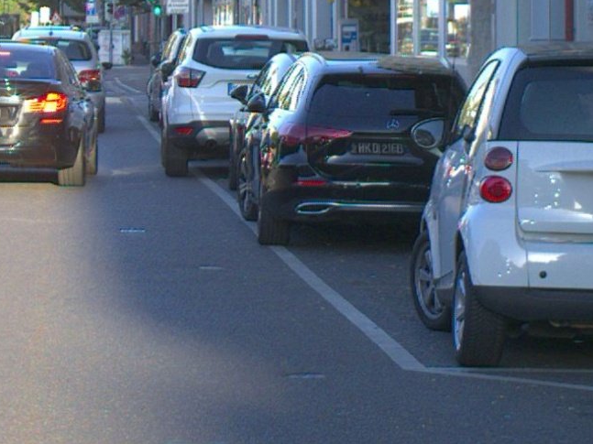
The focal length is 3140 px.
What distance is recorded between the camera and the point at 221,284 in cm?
2043

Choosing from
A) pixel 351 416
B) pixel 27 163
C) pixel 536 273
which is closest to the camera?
pixel 351 416

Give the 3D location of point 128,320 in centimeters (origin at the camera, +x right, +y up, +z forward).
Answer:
(-94, -55, 1763)

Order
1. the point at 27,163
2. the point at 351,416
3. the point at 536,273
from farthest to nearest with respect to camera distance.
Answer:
the point at 27,163
the point at 536,273
the point at 351,416

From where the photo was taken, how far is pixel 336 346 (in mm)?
16481

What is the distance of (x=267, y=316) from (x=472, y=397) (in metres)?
4.18

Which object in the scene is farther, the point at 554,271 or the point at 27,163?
the point at 27,163

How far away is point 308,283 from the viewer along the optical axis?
20.8 m

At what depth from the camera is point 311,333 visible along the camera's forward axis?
56.6 feet

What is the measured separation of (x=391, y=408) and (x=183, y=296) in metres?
6.02

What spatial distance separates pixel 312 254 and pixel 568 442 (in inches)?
425

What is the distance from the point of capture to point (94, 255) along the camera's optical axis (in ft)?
74.8

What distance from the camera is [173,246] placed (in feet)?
78.6

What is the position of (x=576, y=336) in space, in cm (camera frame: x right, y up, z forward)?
(133, -54, 1515)

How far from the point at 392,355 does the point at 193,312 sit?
109 inches

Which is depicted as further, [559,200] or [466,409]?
[559,200]

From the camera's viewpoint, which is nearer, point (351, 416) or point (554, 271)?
point (351, 416)

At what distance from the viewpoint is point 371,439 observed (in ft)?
41.5

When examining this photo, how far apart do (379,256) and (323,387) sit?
8508mm

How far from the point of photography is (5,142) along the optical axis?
30.8 metres

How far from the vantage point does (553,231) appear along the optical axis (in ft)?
48.9

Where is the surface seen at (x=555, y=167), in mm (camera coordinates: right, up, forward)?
(1221, 259, 14923)

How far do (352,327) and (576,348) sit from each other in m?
2.73
